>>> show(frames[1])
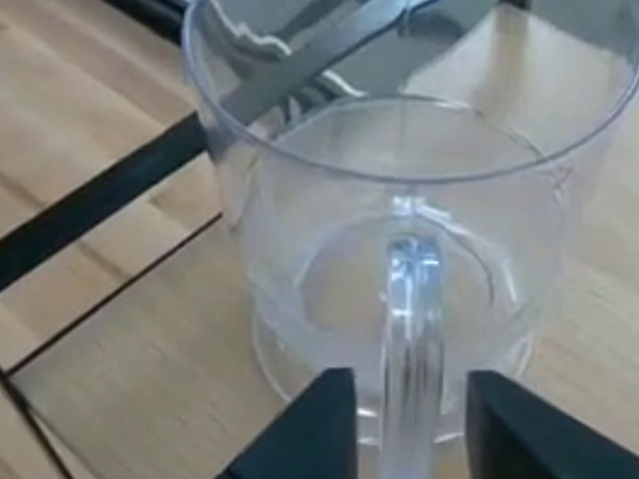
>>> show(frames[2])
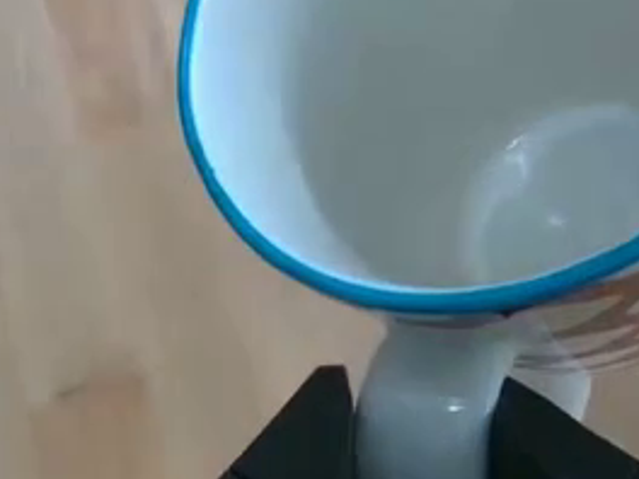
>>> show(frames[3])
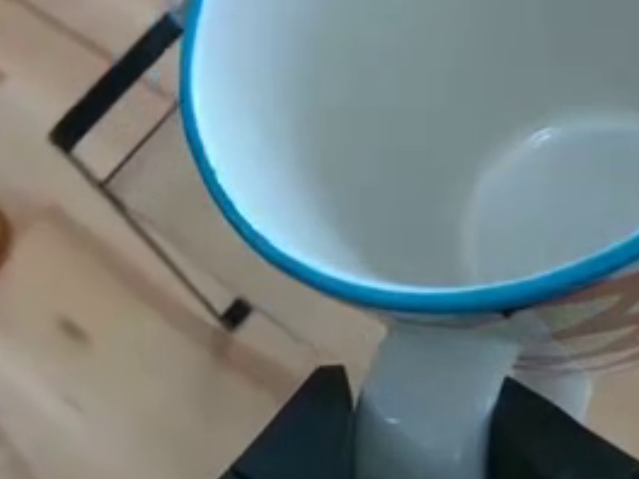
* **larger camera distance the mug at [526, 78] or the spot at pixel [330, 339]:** The spot at pixel [330, 339].
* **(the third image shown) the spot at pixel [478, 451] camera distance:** 9.0 centimeters.
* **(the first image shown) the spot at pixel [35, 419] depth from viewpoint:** 18.1 centimeters.
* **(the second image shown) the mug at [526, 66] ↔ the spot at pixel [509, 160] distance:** 1.7 centimeters.
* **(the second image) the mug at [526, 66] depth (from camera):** 13.7 centimeters.
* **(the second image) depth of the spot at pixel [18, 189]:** 30.9 centimeters.
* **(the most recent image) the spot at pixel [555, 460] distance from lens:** 7.7 centimeters.
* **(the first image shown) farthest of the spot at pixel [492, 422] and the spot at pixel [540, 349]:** The spot at pixel [540, 349].
